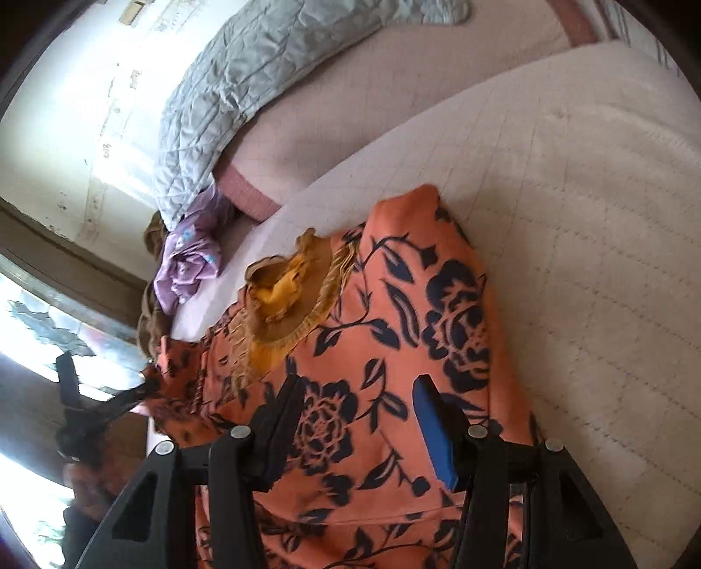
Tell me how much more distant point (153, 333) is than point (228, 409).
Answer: Estimated 0.340 metres.
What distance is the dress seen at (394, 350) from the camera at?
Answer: I'd say 0.170 metres.
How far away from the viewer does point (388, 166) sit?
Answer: It's about 0.266 metres away.
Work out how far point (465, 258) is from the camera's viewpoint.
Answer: Somewhere near 0.142 metres.
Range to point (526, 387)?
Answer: 0.124 metres.
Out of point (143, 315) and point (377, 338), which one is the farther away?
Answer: Point (143, 315) is the more distant one.
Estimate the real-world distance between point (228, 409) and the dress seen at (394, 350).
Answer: Around 0.200 metres, point to point.
